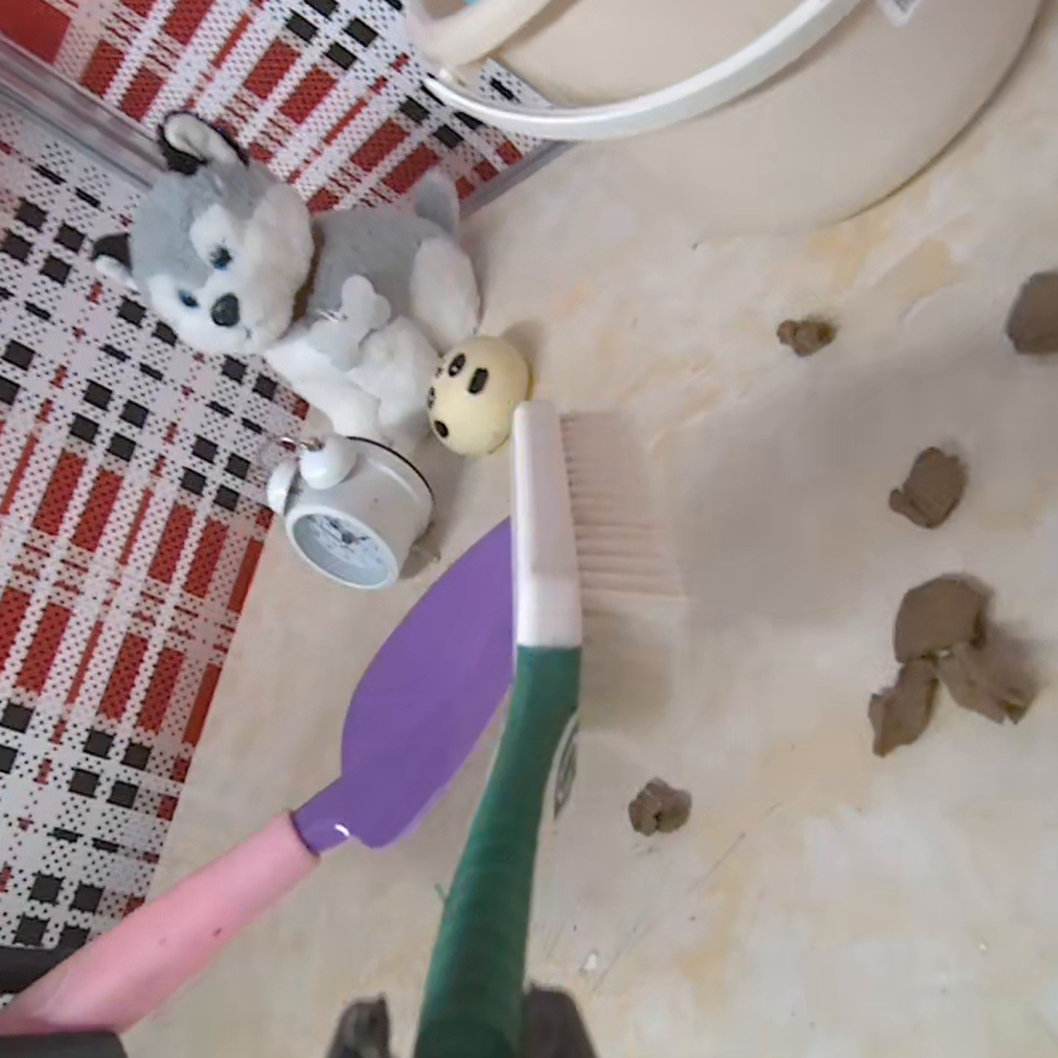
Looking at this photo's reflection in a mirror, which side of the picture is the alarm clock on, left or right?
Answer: right
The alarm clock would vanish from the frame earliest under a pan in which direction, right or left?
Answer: right
